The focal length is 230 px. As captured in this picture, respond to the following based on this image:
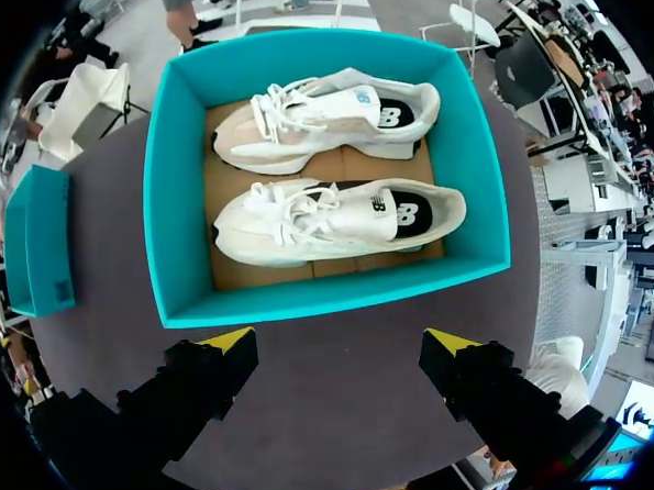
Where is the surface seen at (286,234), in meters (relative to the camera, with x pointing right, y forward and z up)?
(-0.041, 0.230, 0.010)

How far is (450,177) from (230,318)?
0.325 meters

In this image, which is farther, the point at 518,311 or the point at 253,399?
the point at 518,311

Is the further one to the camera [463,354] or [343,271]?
[343,271]

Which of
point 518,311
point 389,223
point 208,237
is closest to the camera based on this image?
point 389,223

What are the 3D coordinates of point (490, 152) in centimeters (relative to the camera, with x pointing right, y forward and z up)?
(18.7, 20.2, 10.9)

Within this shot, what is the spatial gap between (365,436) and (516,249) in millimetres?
489

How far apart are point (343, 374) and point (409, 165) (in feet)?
1.133

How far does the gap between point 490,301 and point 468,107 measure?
347 millimetres

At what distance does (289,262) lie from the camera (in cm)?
25.3

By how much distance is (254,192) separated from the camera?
23.3 centimetres

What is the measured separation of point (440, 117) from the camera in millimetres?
276

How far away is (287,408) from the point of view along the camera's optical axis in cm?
32.0

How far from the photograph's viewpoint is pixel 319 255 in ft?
0.784

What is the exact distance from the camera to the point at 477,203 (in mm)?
245

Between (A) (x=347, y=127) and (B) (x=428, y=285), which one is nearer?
(B) (x=428, y=285)

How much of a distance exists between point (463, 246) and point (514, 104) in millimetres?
474

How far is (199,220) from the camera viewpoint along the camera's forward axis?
27.8cm

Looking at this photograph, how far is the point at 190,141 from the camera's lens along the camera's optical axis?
24.8 centimetres

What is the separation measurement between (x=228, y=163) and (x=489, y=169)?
0.318 m

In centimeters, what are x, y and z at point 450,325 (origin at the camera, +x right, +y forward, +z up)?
(21.3, 34.6, -14.1)

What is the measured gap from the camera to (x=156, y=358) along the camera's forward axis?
0.295 m

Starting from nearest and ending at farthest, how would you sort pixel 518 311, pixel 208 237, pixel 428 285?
pixel 428 285, pixel 208 237, pixel 518 311
